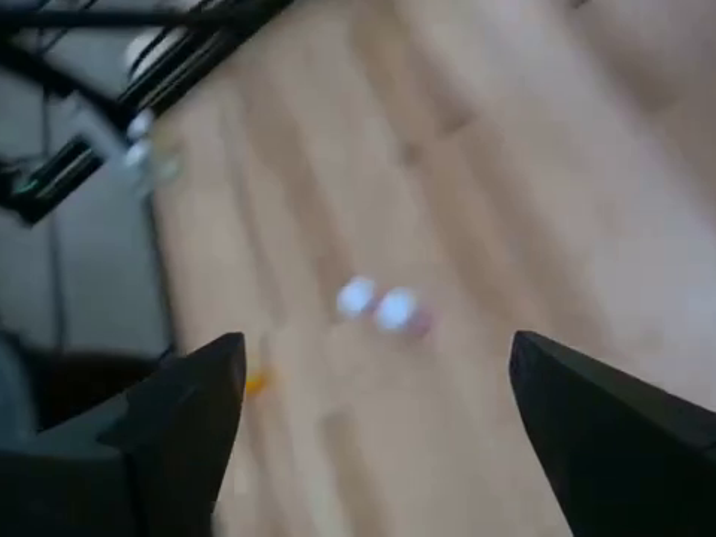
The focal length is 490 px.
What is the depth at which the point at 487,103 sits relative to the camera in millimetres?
443

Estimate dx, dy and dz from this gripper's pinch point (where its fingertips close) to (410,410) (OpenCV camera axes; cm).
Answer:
(3.9, 10.2, 30.3)

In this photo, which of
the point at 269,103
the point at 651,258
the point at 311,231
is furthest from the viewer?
the point at 269,103

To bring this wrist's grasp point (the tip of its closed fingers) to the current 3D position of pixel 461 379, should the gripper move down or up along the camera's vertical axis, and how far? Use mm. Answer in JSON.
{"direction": "down", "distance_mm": 71}

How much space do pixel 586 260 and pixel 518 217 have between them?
63mm

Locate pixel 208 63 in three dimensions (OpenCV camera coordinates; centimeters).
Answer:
(-20.0, -27.3, 63.5)

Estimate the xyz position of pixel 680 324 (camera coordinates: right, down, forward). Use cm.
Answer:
(21.9, 3.8, 33.7)

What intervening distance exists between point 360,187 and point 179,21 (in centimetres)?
31.7

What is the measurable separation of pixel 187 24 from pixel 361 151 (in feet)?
0.938

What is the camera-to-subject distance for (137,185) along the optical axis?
640 mm

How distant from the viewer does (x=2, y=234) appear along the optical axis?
2559 millimetres

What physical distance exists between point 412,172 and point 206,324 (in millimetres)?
285

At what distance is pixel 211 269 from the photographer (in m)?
0.563

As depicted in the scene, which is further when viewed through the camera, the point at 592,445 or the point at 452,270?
the point at 452,270

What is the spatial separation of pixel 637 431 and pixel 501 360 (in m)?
0.329

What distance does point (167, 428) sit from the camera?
6.6 cm

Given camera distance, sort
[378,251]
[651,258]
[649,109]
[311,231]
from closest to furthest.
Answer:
[651,258] < [649,109] < [378,251] < [311,231]

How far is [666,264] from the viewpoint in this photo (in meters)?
0.350

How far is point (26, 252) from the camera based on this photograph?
2.391 meters

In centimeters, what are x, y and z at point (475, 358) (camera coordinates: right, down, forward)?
(9.4, 7.3, 39.7)

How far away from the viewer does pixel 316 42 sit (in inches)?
22.14

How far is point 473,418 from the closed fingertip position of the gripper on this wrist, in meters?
0.306

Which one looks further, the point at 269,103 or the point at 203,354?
the point at 269,103

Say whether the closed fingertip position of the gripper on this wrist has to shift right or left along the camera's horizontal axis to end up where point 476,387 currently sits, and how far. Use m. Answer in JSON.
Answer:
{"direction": "right", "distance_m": 0.089}

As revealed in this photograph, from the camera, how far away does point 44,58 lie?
56.8cm

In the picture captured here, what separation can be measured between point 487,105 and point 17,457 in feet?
1.503
